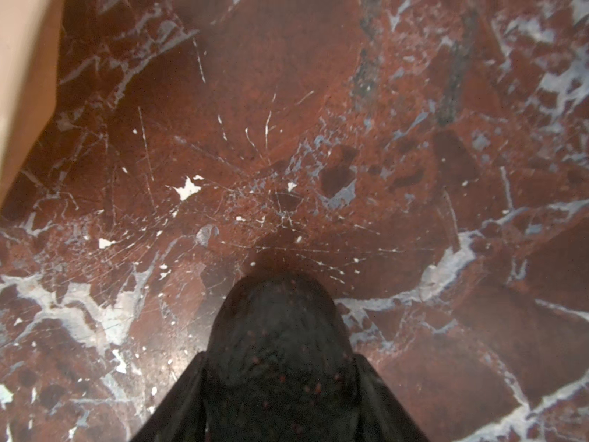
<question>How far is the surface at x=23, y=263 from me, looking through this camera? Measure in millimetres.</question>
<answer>The surface at x=23, y=263 sits about 118 mm away.</answer>
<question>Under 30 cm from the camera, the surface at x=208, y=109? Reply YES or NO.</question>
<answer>YES</answer>
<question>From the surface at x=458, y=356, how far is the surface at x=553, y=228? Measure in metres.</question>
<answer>~0.074 m</answer>
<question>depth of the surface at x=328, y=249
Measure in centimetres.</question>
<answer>About 12.6 cm from the camera.</answer>
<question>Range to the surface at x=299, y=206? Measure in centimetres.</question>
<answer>I'd say 12.4 cm.</answer>
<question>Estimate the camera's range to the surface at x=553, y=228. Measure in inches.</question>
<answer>Somewhere near 5.1 in.</answer>
